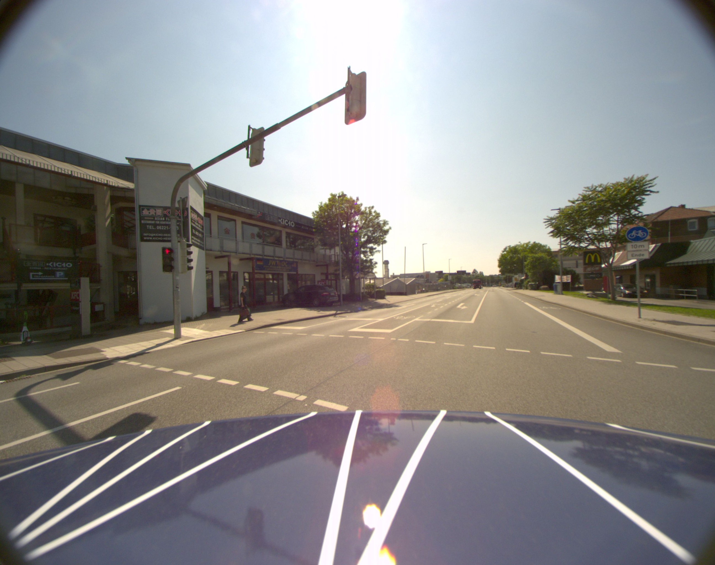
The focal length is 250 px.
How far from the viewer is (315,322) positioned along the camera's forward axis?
1282 cm

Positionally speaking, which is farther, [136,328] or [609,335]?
[136,328]

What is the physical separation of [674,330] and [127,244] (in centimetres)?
2357

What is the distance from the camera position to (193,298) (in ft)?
41.8

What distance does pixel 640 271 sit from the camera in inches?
1097

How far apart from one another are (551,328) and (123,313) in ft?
73.2

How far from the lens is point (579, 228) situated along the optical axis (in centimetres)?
1891

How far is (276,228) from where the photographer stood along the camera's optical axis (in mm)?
22616

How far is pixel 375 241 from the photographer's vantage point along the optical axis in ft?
89.0

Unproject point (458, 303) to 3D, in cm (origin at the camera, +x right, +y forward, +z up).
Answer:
(745, 1877, -138)

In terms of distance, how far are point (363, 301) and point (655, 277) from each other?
30.1 meters

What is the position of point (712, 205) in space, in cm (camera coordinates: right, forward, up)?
(6891, 4891, 1544)

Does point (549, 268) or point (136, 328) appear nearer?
point (136, 328)

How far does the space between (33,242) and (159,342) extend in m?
14.2

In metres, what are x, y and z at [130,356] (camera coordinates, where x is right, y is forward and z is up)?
(-6.33, 6.96, -1.98)

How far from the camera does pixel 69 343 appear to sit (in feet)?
29.0

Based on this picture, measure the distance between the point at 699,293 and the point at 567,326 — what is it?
88.0 ft

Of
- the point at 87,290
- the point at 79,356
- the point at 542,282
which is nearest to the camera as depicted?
the point at 79,356

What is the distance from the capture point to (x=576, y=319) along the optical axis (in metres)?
10.8

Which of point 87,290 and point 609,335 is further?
point 87,290

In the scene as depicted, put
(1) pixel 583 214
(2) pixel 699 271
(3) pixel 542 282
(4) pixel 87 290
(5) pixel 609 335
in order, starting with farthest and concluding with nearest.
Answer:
(3) pixel 542 282, (2) pixel 699 271, (1) pixel 583 214, (4) pixel 87 290, (5) pixel 609 335

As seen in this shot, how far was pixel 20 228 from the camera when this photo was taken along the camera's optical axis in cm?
1208

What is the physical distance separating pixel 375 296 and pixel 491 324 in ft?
56.3
